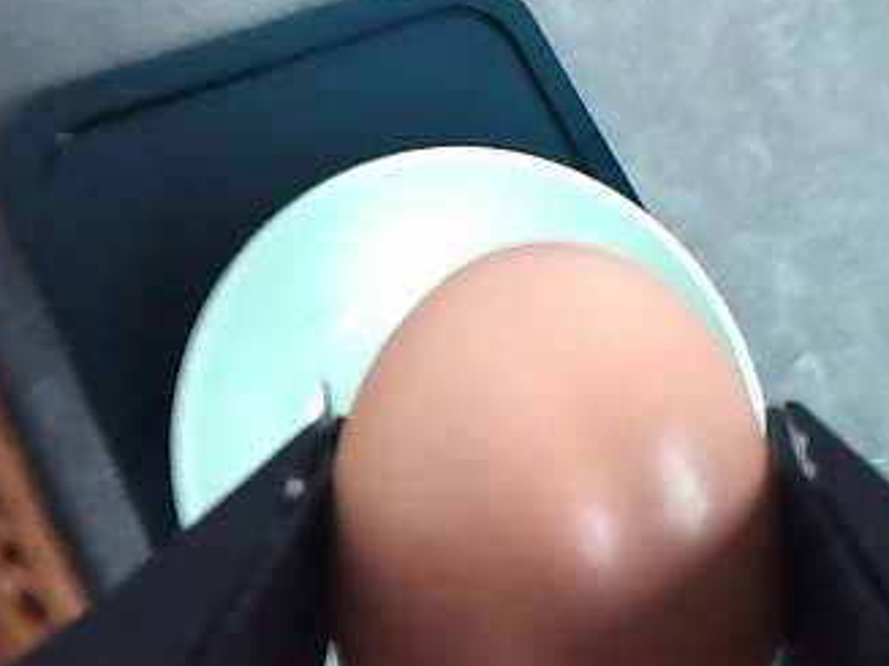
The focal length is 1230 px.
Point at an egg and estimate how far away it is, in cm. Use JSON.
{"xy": [561, 602], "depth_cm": 9.5}
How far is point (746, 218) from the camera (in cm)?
40.1
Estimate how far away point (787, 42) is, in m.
0.44
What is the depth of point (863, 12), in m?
0.46
